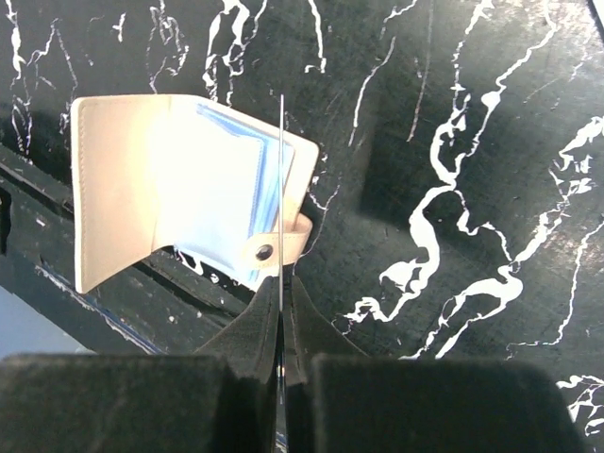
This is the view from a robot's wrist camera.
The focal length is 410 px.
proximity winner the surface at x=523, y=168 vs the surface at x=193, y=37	the surface at x=523, y=168
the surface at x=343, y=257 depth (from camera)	237 mm
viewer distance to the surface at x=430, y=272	220 mm
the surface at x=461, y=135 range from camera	192 mm
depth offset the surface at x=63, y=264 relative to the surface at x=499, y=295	142 mm
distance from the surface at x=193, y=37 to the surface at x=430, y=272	185 mm
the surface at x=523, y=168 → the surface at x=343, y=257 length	101 mm
